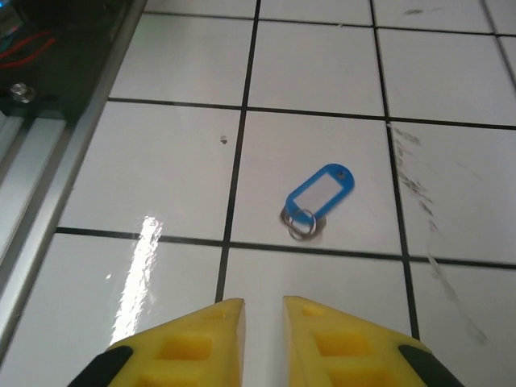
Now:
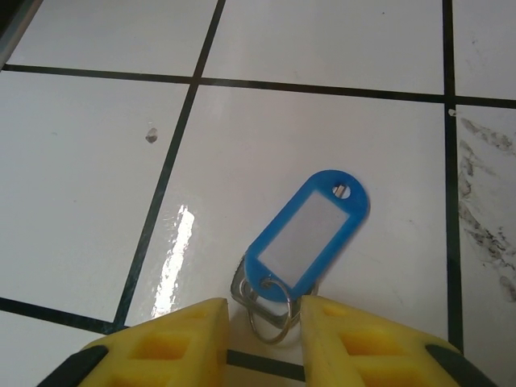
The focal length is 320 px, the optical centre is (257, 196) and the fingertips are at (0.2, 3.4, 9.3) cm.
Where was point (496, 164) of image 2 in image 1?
[412, 150]
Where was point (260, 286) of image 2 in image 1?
[294, 214]
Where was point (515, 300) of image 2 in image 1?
[426, 211]
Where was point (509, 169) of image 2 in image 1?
[419, 152]
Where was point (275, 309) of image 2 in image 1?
[303, 225]
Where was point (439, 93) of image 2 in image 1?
[381, 115]
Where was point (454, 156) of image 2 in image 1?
[392, 146]
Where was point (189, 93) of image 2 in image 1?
[241, 115]
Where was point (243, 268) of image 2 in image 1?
[286, 206]
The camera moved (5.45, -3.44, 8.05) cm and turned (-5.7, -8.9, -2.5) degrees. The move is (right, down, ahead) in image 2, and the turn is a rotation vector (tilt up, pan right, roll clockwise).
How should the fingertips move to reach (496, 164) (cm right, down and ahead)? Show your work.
Same point in image 1: (412, 150)
Lens distortion: small
With the camera's turn undone = (412, 150) rotated by (5.7, 8.9, 2.5) degrees = (486, 120)
Disparity in y = 120 - 164 = -44 px
Pixels from centre = 120 - 196 = -76 px
Depth = (focal length * move down - pixels from centre * move ahead) / disparity = (320 * (-3.44) - (-76) * 8.05) / (-44) = (-1100.8 - (-611.8)) / (-44) = -489 / (-44) = 11.1 cm
Right of the camera = (x - centre x) * depth / focal length = (496 - 257) * 11.1 / 320 = 8.3 cm
Down from the camera = (y - centre y) * depth / focal length = (164 - 196) * 11.1 / 320 = -1.1 cm
From the fingertips = (right, down, depth) - fingertips = (8.3, -1.1, 11.1) - (0.2, 3.4, 9.3) = (8.1, -4.5, 1.8) cm
Is that point where the fingertips would close? no
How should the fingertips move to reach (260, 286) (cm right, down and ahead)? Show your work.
Same point in image 1: (294, 214)
Lens distortion: small
With the camera's turn undone = (294, 214) rotated by (5.7, 8.9, 2.5) degrees = (346, 185)
Disparity in y = 185 - 286 = -101 px
Pixels from centre = 185 - 196 = -11 px
Depth = (focal length * move down - pixels from centre * move ahead) / disparity = (320 * (-3.44) - (-11) * 8.05) / (-101) = (-1100.8 - (-88.55)) / (-101) = -1012.25 / (-101) = 10.0 cm
Right of the camera = (x - centre x) * depth / focal length = (260 - 257) * 10.0 / 320 = 0.1 cm
Down from the camera = (y - centre y) * depth / focal length = (286 - 196) * 10.0 / 320 = 2.8 cm
From the fingertips = (right, down, depth) - fingertips = (0.1, 2.8, 10.0) - (0.2, 3.4, 9.3) = (-0.1, -0.6, 0.7) cm
Is that point where the fingertips would close? maybe
